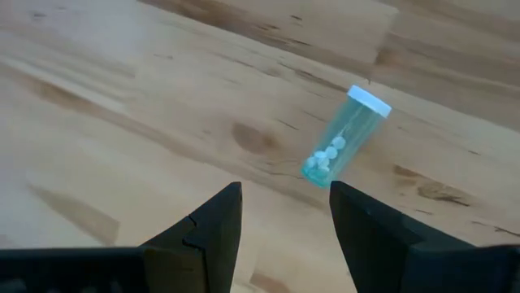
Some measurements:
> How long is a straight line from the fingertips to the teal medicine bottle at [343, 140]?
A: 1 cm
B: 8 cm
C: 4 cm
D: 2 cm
B
